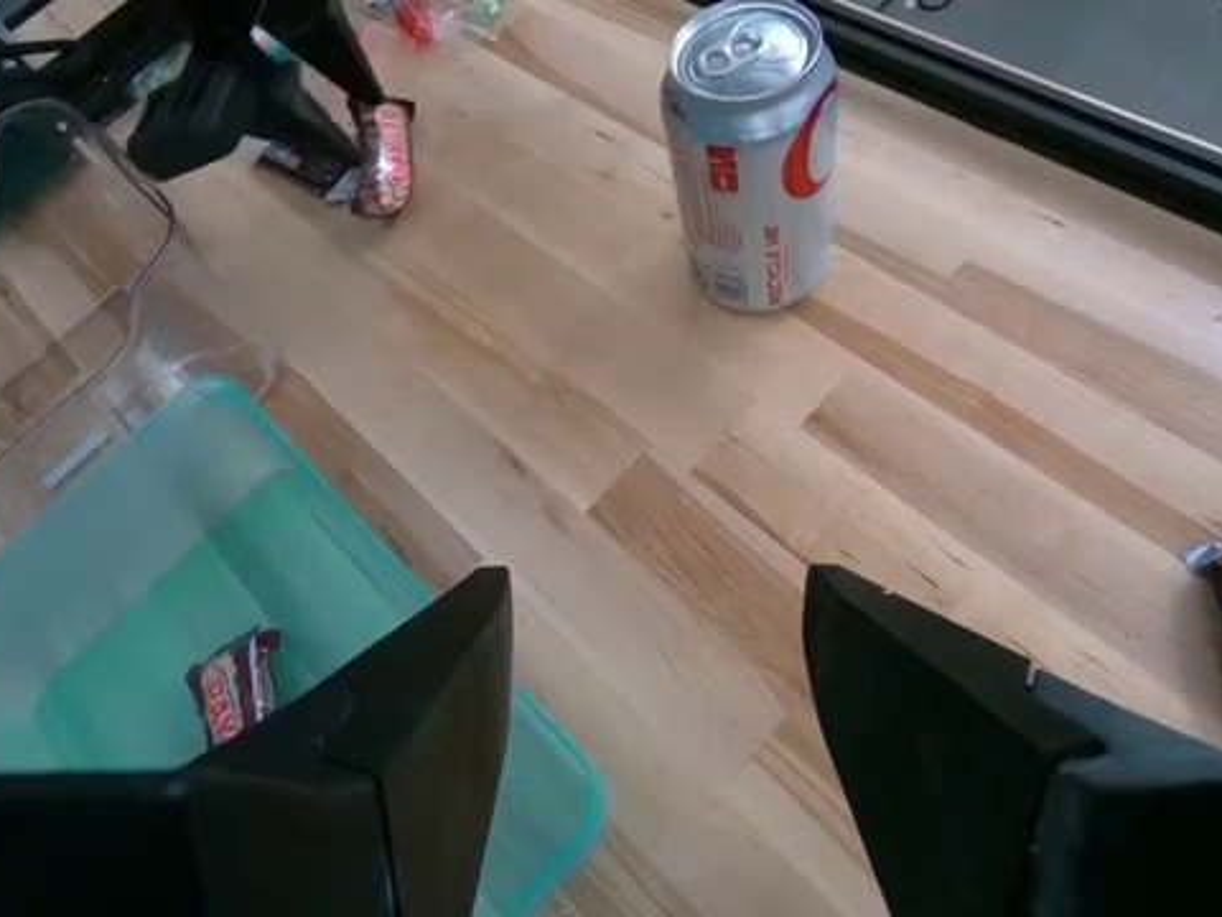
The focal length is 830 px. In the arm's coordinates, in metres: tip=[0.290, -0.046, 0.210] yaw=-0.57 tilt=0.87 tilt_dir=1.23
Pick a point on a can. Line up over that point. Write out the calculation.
Can: at (747, 87)
Spot straight below the gripper: (778, 787)
Gap right in the picture: about 0.018 m, ignoring height (the point only appears left of the landing spot because of the viewpoint)
Gap up in the picture: about 0.213 m
Picture right, in the arm's axes = (cos(yaw), sin(yaw)) = (cos(-0.57), sin(-0.57)) = (0.842, -0.540)
Picture up, in the arm's axes = (-sin(yaw), cos(yaw)) = (0.540, 0.842)
Move = gap right * picture right + gap up * picture up = 0.018 * (0.842, -0.540) + 0.213 * (0.540, 0.842) = (0.130, 0.170) m
Goal = tip + move = (0.290, -0.046) + (0.130, 0.170) = (0.420, 0.124) m
Length of the move = sqrt(0.130^2 + 0.170^2) = 0.214 m
Lined up before moving (within 0.02 m)? 0.214 >= 0.02, so no
